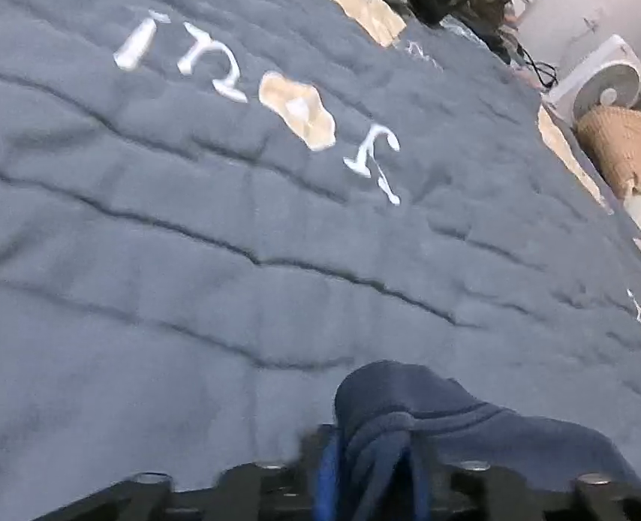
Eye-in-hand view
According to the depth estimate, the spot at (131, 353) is 157 millimeters from the camera.
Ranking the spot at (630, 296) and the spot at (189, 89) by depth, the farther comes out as the spot at (630, 296).
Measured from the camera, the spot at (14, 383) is 126 millimeters away.
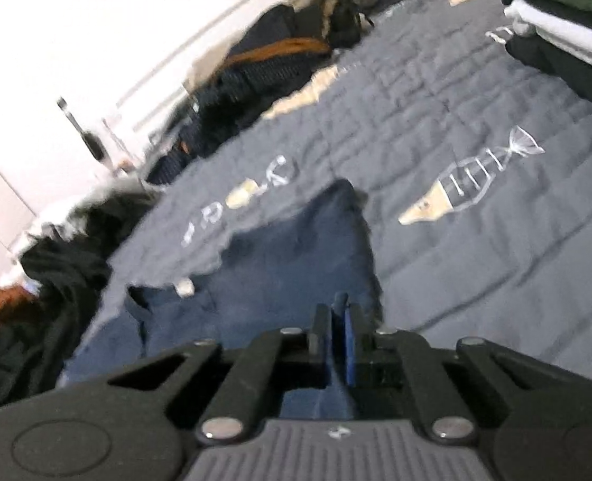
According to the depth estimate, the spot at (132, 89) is 1798 millimeters from the camera.
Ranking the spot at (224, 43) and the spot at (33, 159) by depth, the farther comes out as the spot at (33, 159).
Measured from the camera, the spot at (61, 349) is 569 millimeters away.
